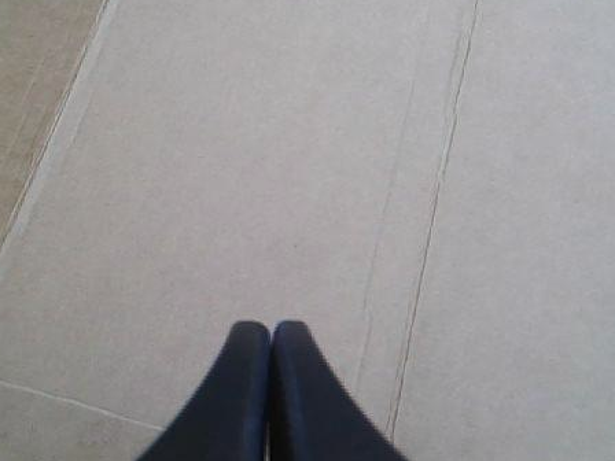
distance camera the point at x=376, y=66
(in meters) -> Approximately 0.330 m
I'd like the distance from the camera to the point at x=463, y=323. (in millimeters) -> Approximately 288 mm
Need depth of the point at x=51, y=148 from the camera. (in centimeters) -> Approximately 32.0 cm
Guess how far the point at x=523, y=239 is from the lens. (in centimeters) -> Approximately 29.9 cm
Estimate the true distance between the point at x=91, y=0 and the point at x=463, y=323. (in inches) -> Approximately 9.7 in
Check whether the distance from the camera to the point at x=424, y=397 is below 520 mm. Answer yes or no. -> Yes
